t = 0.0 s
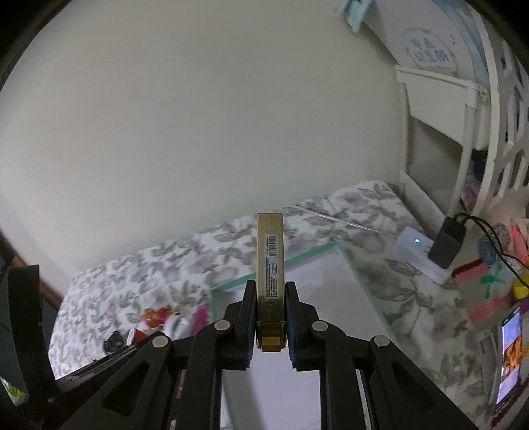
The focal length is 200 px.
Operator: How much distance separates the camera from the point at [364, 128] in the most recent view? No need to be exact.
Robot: roughly 37 cm
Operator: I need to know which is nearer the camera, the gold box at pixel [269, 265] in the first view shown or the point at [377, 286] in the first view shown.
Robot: the gold box at pixel [269, 265] in the first view shown
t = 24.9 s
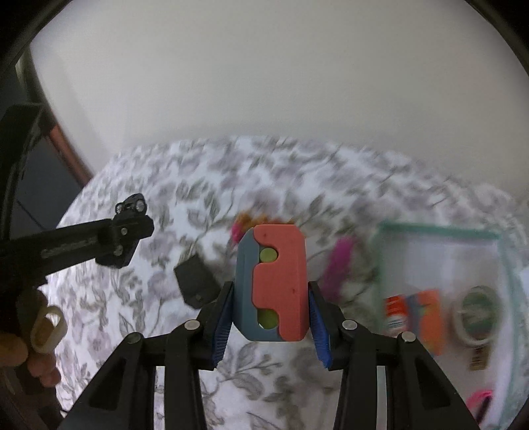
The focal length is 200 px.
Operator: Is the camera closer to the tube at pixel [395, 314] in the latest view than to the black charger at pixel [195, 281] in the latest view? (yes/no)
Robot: yes
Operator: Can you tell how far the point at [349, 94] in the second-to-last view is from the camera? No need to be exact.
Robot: roughly 33 cm
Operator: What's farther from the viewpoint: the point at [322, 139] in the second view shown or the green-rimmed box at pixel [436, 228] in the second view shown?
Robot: the point at [322, 139] in the second view shown
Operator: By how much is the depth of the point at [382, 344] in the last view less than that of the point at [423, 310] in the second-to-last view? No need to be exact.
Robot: 15 cm
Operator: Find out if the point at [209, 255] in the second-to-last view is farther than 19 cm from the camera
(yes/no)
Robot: yes
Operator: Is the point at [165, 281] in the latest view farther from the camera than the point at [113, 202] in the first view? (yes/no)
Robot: no
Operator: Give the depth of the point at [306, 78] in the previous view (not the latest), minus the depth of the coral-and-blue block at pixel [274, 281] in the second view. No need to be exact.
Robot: 20 cm
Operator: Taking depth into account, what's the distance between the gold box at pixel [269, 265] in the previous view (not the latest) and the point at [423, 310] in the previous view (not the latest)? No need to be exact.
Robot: roughly 27 cm
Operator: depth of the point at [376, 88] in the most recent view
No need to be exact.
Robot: roughly 24 cm
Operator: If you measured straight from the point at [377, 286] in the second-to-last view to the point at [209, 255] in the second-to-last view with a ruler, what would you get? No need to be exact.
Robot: roughly 34 cm
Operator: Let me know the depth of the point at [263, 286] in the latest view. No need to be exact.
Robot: roughly 11 cm
